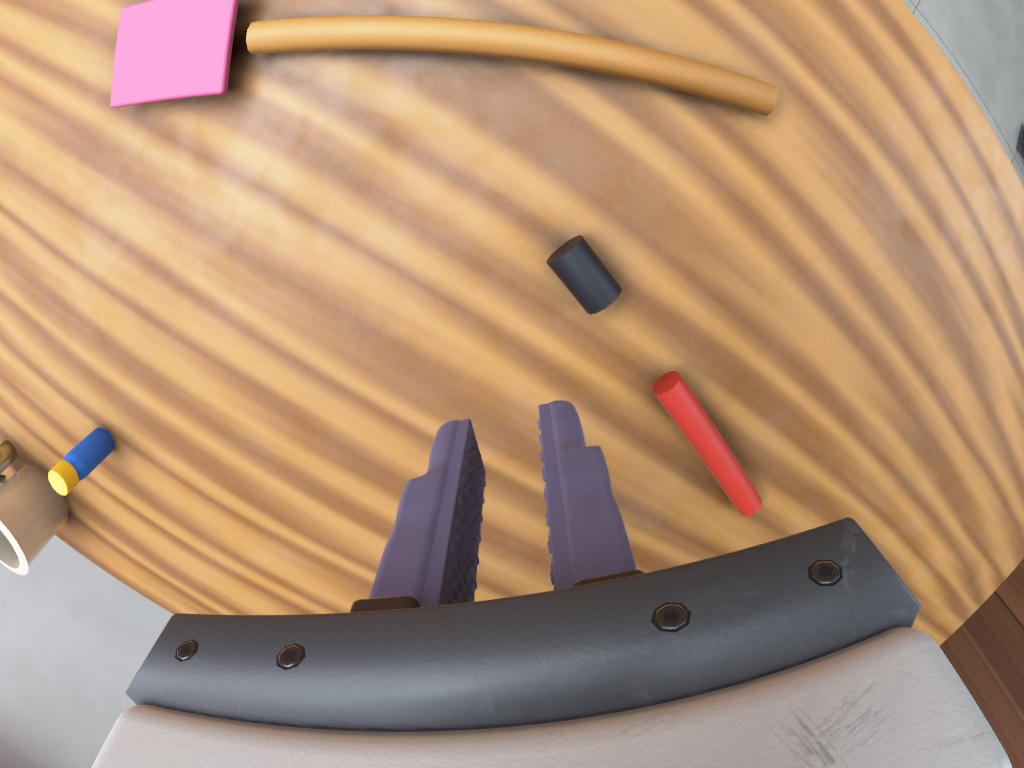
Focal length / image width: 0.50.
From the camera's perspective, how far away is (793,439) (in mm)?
300

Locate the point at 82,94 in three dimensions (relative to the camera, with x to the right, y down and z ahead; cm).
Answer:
(-26.2, -17.6, 19.3)

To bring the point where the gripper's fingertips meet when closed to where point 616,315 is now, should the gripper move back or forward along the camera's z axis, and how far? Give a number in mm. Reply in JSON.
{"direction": "forward", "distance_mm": 112}

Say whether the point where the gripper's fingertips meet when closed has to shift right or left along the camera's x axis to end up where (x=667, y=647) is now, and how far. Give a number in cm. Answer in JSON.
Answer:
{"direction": "right", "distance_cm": 1.8}

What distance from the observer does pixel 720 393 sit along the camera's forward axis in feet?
0.933

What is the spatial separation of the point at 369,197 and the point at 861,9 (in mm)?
301

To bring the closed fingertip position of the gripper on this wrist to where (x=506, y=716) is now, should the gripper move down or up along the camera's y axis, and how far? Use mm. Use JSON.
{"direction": "down", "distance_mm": 19}

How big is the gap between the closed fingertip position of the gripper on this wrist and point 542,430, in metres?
0.022

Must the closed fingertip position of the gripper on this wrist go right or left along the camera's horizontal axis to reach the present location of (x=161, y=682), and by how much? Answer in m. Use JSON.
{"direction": "left", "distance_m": 0.052}

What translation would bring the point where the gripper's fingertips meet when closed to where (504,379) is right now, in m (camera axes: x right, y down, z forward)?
(-0.004, -0.019, 0.127)

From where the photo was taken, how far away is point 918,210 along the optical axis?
234mm

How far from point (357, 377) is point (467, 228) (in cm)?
10.3

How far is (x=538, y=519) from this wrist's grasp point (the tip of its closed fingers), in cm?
18.4

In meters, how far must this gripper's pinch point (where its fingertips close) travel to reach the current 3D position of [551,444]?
0.030

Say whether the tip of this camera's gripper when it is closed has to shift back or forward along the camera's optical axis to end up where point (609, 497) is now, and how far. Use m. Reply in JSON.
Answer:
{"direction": "back", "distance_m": 0.053}

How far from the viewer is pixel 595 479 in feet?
0.346

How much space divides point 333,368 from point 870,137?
34.0cm

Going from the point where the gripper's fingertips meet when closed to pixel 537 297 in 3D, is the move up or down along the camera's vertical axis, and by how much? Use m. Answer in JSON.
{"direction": "up", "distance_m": 0.061}

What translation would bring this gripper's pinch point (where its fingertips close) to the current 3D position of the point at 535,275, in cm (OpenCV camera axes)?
(1.2, -7.2, 10.2)

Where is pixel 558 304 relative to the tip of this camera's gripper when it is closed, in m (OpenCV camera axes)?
(0.024, -0.058, 0.109)
